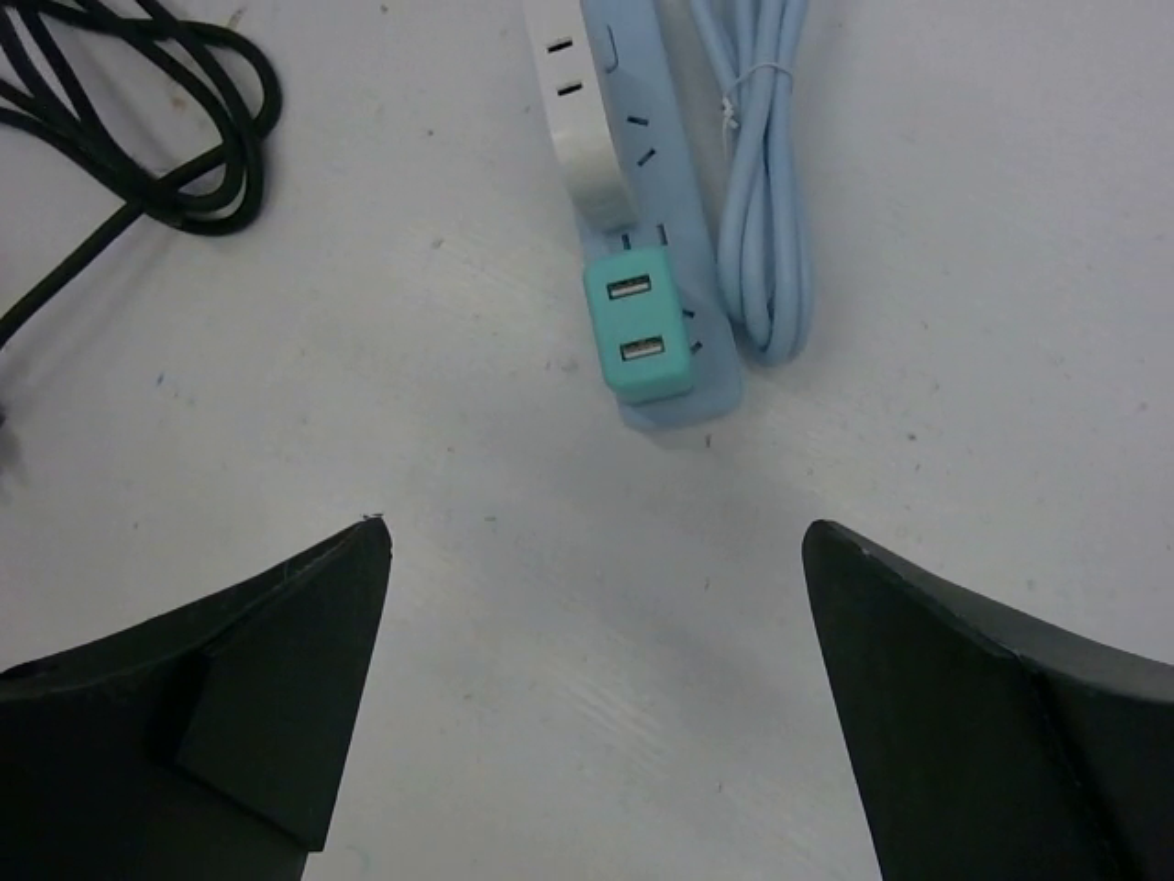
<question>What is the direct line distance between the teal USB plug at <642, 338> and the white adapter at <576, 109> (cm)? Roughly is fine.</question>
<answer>7 cm</answer>
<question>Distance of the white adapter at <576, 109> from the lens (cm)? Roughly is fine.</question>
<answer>20 cm</answer>
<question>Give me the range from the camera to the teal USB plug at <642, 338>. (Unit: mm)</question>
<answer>210 mm</answer>
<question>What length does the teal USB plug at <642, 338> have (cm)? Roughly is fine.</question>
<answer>5 cm</answer>
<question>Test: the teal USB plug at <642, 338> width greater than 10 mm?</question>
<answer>Yes</answer>
